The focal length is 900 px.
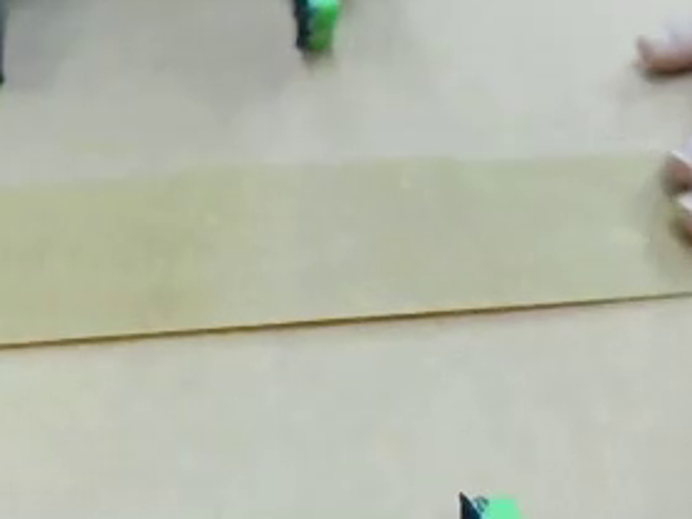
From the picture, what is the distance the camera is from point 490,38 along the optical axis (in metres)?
0.244

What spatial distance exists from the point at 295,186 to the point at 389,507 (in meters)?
0.076

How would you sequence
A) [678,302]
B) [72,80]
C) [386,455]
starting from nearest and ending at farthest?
1. [386,455]
2. [678,302]
3. [72,80]

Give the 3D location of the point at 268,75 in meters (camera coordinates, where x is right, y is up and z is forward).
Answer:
(-0.018, 0.046, 0.221)

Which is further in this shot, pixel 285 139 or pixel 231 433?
pixel 285 139

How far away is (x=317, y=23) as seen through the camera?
218 mm

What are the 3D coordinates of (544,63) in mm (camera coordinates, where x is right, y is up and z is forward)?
(54, 53, 236)

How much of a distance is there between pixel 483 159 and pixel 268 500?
0.314 feet

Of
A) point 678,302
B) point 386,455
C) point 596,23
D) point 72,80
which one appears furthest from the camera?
point 596,23

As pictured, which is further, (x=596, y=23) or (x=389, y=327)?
(x=596, y=23)

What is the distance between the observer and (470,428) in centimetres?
15.9

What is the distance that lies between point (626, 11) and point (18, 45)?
18.1 cm

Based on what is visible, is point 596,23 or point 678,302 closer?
point 678,302

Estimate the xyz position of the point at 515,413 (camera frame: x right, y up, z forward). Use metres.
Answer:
(0.031, -0.027, 0.161)

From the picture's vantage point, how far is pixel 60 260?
17.7 cm

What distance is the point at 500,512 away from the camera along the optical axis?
0.128 metres

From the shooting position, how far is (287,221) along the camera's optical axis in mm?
188

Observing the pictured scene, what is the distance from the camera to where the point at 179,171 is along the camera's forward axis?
19.5 cm

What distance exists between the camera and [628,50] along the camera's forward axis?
0.251 m

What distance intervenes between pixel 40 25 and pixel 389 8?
0.324ft

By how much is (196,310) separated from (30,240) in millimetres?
40

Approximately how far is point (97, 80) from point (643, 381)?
14.5 centimetres

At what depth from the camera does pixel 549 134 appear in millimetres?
212
